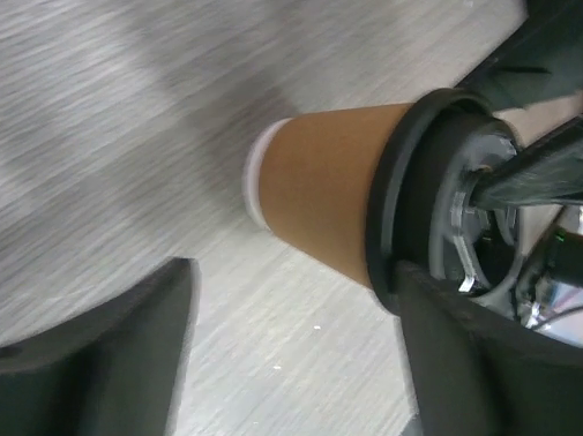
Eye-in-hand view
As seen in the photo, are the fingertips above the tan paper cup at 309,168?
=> no
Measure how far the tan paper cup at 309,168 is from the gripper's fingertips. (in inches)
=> 1.7
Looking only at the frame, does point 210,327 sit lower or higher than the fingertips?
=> lower
